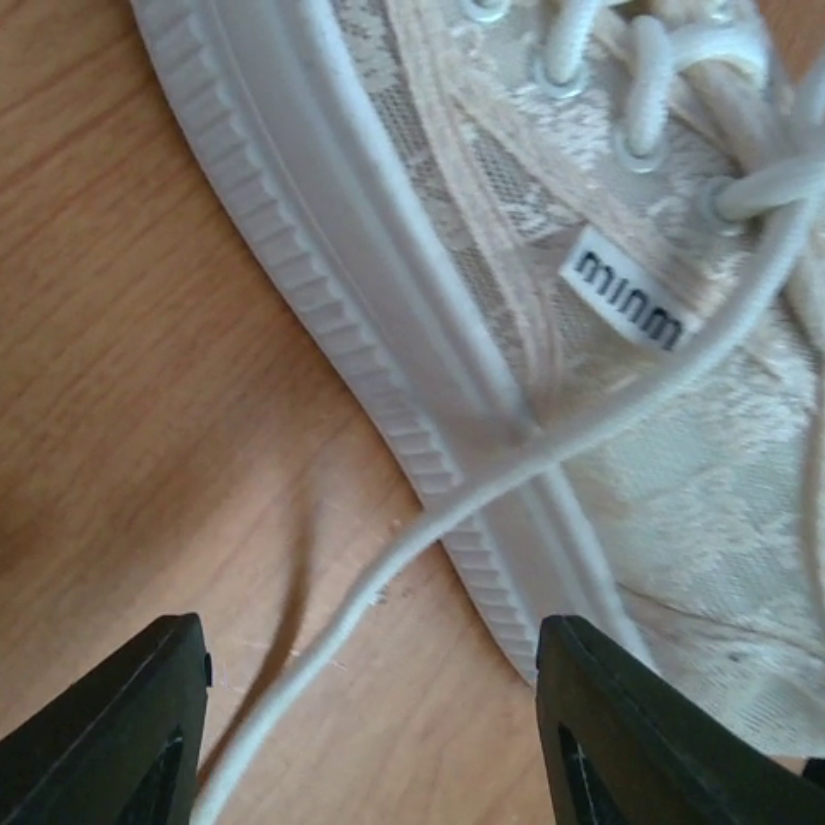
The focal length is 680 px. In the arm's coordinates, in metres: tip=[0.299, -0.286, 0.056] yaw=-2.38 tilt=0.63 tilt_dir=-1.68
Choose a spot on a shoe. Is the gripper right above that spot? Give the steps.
Shoe: at (559, 227)
Where the gripper would land: (264, 580)
Gap right in the picture ≈ 0.025 m
Gap up in the picture ≈ 0.061 m
Picture right, in the arm's axes = (cos(yaw), sin(yaw)) = (cos(-2.38), sin(-2.38)) = (-0.724, -0.690)
Picture up, in the arm's axes = (-sin(yaw), cos(yaw)) = (0.690, -0.724)
Move = gap right × picture right + gap up × picture up = 0.025 × (-0.724, -0.690) + 0.061 × (0.690, -0.724) = (0.024, -0.061) m
Target = tip + move = (0.299, -0.286) + (0.024, -0.061) = (0.323, -0.347) m
Distance to move = √(0.024² + (-0.061)²) = 0.066 m
Lined up (within 0.02 m)? 0.066 ≥ 0.02, so no
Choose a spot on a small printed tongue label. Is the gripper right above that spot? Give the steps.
Small printed tongue label: at (636, 305)
Where the gripper would land: (264, 580)
Gap right in the picture ≈ 0.036 m
Gap up in the picture ≈ 0.050 m
Picture right, in the arm's axes = (cos(yaw), sin(yaw)) = (cos(-2.38), sin(-2.38)) = (-0.724, -0.690)
Picture up, in the arm's axes = (-sin(yaw), cos(yaw)) = (0.690, -0.724)
Move = gap right × picture right + gap up × picture up = 0.036 × (-0.724, -0.690) + 0.050 × (0.690, -0.724) = (0.008, -0.061) m
Target = tip + move = (0.299, -0.286) + (0.008, -0.061) = (0.307, -0.347) m
Distance to move = √(0.008² + (-0.061)²) = 0.062 m
Lined up (within 0.02 m)? 0.062 ≥ 0.02, so no
